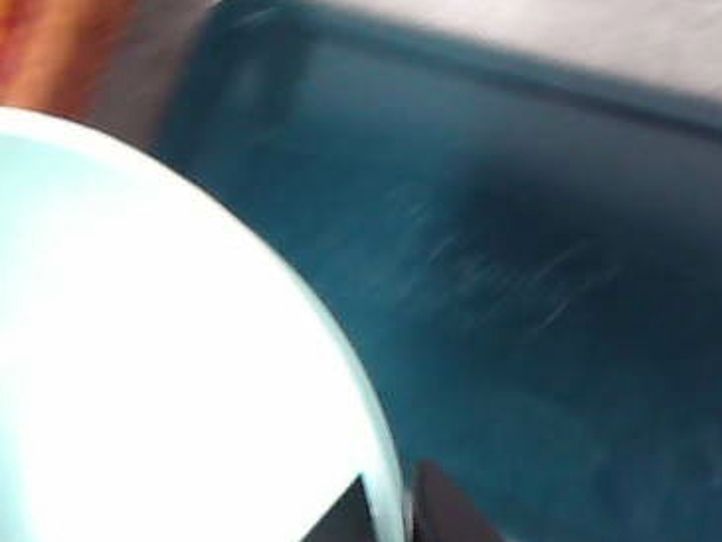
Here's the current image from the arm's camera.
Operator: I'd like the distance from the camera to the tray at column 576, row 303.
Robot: 291 millimetres.
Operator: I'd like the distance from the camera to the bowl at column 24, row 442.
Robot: 173 millimetres.
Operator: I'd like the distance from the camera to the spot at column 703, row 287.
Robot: 280 millimetres.
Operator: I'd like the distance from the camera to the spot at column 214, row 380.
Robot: 160 millimetres.
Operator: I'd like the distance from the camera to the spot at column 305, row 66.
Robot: 337 millimetres.
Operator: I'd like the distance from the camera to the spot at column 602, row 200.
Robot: 295 millimetres.
